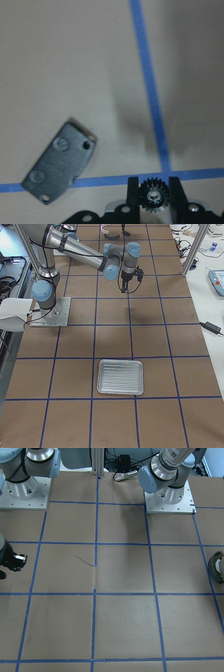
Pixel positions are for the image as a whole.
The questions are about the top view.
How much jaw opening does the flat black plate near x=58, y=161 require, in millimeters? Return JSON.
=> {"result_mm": 43}
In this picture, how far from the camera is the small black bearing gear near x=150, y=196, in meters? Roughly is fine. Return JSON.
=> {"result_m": 0.15}
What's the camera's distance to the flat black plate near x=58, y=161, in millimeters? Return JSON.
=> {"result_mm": 218}
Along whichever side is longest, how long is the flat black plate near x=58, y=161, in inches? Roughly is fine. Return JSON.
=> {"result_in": 4}
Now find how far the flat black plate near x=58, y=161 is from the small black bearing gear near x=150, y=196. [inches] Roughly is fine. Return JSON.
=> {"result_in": 4}
